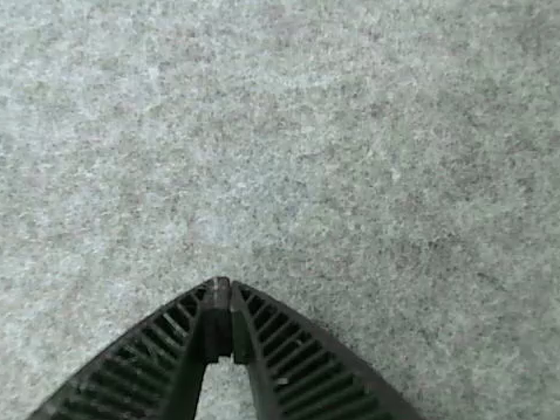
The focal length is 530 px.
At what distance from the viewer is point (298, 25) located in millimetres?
141

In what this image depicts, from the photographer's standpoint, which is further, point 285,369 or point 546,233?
point 546,233

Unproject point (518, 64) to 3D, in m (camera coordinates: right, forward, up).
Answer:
(0.060, 0.137, 0.036)

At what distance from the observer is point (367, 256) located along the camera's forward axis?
134mm

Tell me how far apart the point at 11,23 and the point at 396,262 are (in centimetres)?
12.4

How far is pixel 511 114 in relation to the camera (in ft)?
0.45

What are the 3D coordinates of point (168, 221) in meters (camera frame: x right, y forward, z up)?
(-0.029, 0.136, -0.003)

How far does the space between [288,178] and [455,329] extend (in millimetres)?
54

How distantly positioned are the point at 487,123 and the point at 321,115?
0.04m

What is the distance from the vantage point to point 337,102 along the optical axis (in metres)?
0.14

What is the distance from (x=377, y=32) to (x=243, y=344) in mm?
86

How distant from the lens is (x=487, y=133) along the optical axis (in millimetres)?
136

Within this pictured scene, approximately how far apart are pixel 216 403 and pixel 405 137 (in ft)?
0.27

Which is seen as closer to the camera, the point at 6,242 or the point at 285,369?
the point at 285,369

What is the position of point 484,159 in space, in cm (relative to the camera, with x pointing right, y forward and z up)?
(5.0, 13.5, 1.3)

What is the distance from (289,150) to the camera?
5.40 inches

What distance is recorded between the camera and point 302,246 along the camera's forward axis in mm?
135

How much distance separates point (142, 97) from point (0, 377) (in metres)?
0.08

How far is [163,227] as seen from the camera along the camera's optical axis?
0.14 metres

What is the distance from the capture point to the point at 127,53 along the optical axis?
142 millimetres

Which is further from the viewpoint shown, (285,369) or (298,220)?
(298,220)
